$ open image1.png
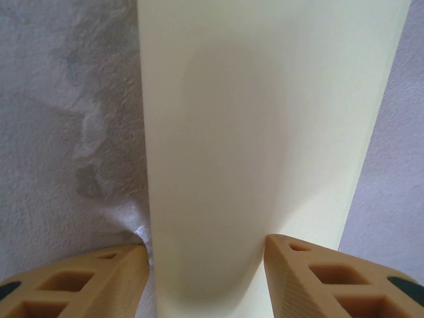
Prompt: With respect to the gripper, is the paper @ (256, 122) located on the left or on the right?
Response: right

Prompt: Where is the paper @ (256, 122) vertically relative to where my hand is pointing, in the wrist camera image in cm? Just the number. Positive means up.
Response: 4.3

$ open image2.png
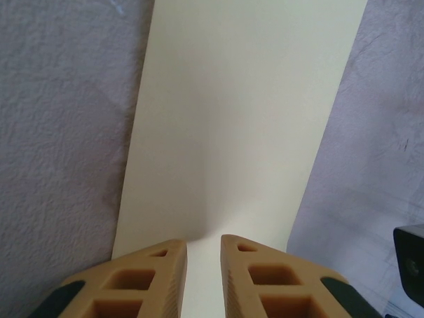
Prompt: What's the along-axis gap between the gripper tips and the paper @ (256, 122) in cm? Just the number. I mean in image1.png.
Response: 0.9

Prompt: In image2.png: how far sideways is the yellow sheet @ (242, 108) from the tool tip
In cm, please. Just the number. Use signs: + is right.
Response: 1.4

